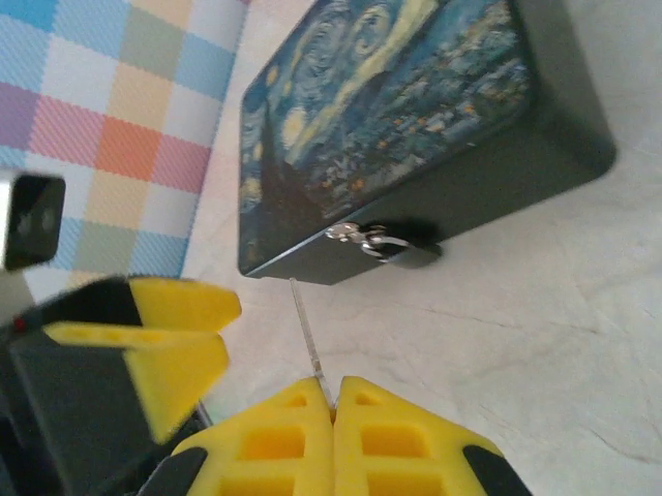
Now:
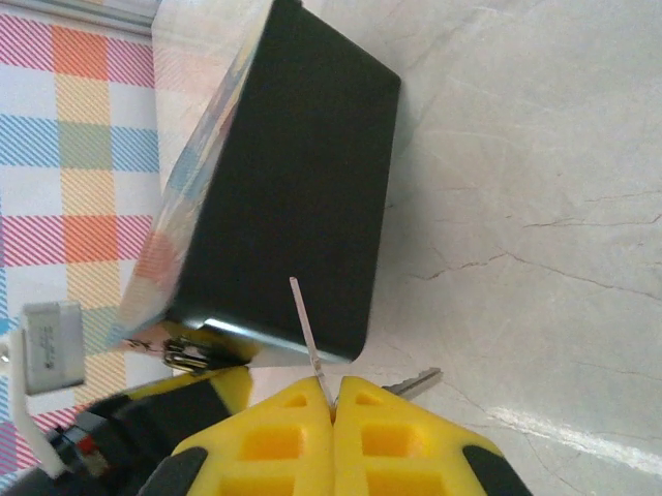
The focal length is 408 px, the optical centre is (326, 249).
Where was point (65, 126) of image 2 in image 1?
[137, 14]
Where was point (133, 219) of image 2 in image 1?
[178, 143]
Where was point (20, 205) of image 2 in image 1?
[62, 87]
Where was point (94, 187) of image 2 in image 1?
[148, 94]
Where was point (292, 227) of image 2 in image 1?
moved
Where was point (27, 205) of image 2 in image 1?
[70, 90]
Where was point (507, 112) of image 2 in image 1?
out of view
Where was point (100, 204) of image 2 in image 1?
[149, 115]
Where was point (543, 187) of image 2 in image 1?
out of view
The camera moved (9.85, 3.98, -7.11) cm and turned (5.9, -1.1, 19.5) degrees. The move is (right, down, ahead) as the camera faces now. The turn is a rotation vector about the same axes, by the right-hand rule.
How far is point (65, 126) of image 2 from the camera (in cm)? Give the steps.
Match in image 1: (137, 14)
Lens distortion: small
Without the rotation = (137, 14) rotated by (-5.9, 1.1, -19.5) degrees = (97, 138)
Shift in x = 97 - 65 = 32 px
Pixels from centre = 97 - 326 = -229 px
Depth = (focal length * move right - pixels from centre * move ahead) / shift = (408 * 9.85 - (-229) * (-7.11)) / 32 = (4018.8 - 1628.19) / 32 = 2390.61 / 32 = 74.7 cm
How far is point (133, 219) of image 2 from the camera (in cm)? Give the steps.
Match in image 1: (178, 143)
Lens distortion: small
Without the rotation = (178, 143) rotated by (-5.9, 1.1, -19.5) degrees = (169, 239)
Shift in x = 169 - 133 = 36 px
Pixels from centre = 169 - 326 = -157 px
Depth = (focal length * move right - pixels from centre * move ahead) / shift = (408 * 9.85 - (-157) * (-7.11)) / 36 = (4018.8 - 1116.27) / 36 = 2902.53 / 36 = 80.6 cm
